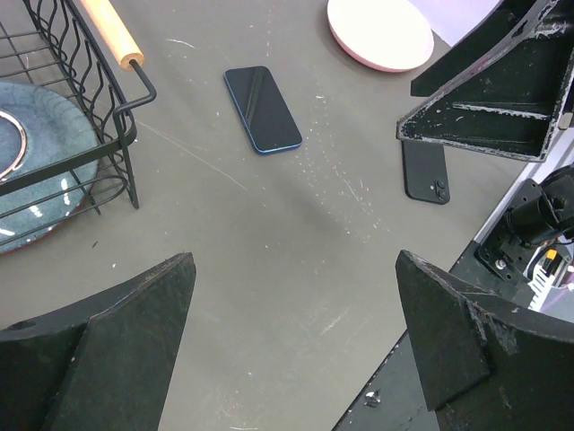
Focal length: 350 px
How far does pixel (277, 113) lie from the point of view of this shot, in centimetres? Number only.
49.8

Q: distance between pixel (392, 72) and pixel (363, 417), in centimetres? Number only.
52.8

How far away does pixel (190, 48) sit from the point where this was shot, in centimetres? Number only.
51.2

